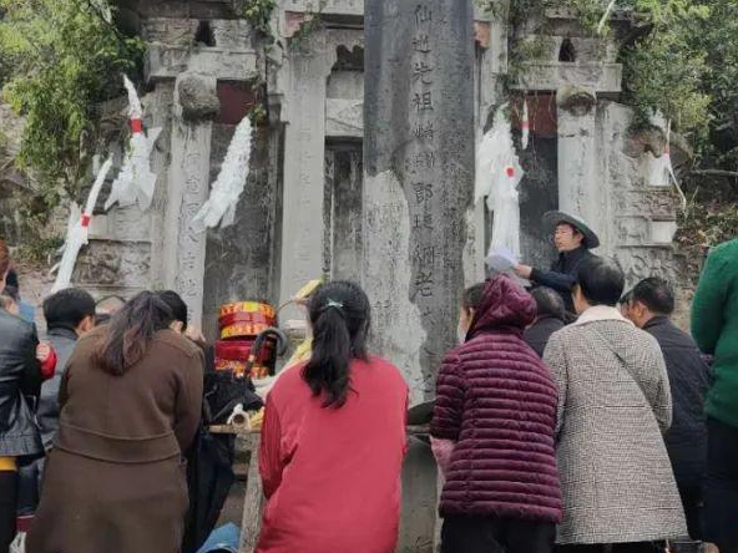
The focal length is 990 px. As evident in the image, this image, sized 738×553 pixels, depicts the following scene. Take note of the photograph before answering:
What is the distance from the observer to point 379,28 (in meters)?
5.73

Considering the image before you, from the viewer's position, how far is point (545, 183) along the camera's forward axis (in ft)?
38.4

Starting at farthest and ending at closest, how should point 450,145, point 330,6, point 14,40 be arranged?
point 14,40
point 330,6
point 450,145

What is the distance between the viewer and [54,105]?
39.5ft

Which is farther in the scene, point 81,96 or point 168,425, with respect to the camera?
point 81,96

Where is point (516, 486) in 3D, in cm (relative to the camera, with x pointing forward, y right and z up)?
(406, 60, -85)

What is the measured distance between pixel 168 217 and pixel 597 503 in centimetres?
746

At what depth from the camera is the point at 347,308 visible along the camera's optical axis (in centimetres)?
415

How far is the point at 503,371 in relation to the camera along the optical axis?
13.7ft

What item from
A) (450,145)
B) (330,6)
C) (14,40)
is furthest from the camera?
(14,40)

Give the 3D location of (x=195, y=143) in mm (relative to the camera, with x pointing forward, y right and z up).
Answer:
(10877, -1891, 1454)

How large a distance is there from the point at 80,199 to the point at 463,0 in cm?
737

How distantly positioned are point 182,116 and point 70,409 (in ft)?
23.6

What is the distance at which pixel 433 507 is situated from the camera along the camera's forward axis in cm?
534

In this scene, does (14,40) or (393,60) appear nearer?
(393,60)

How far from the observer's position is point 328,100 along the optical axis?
11.0 metres

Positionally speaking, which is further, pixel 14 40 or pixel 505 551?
pixel 14 40

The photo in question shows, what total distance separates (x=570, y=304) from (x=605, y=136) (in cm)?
508

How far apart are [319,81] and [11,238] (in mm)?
7585

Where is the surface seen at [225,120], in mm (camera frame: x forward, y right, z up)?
(11129, -1608, 1757)

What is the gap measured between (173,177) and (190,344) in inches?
270

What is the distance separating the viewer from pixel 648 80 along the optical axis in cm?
1170

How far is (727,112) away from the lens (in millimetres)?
14532
